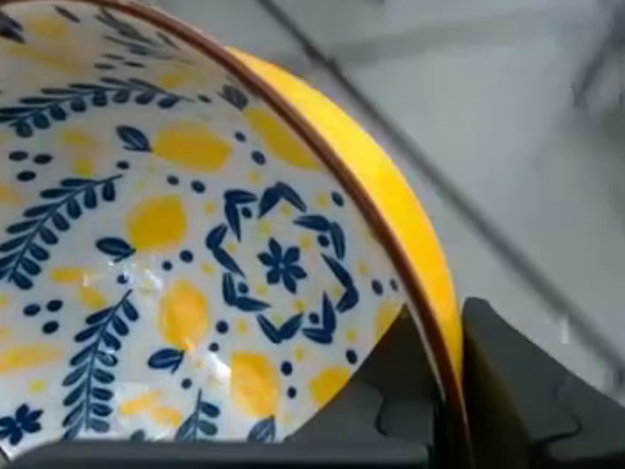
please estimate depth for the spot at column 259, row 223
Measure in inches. 5.6 in
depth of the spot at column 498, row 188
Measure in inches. 91.8 in
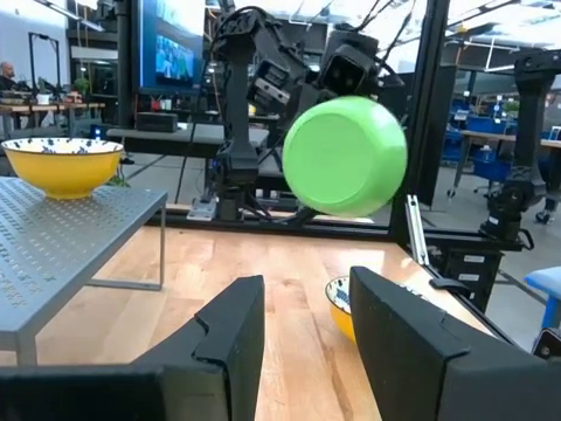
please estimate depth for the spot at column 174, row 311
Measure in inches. 18.5 in
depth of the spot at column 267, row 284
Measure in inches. 22.4 in
